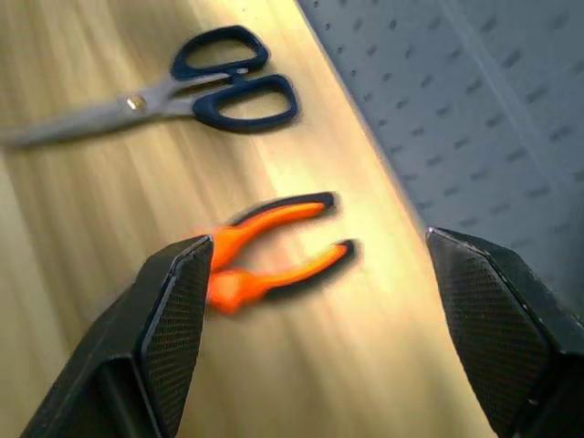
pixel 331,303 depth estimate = 21.6 centimeters
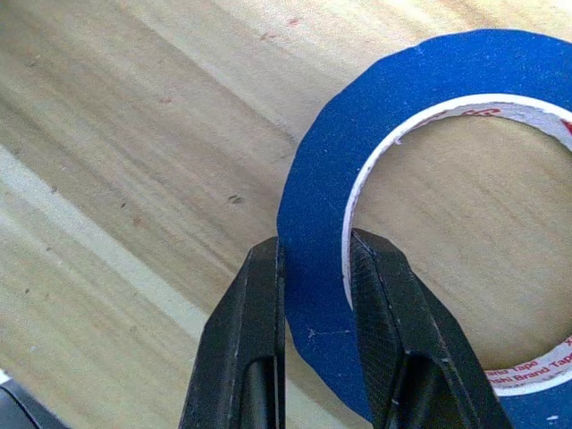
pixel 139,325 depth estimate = 11.4 centimeters
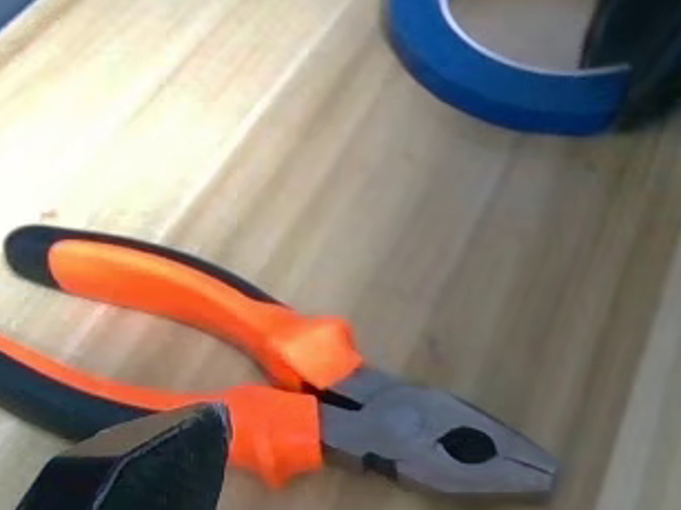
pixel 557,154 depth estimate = 26.6 centimeters
